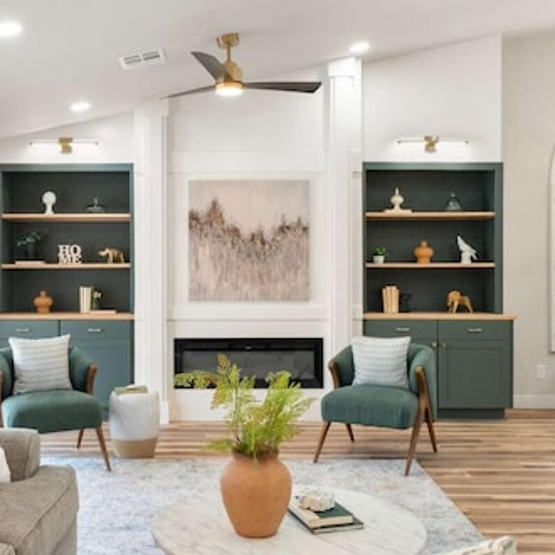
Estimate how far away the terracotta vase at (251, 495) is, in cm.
237.9
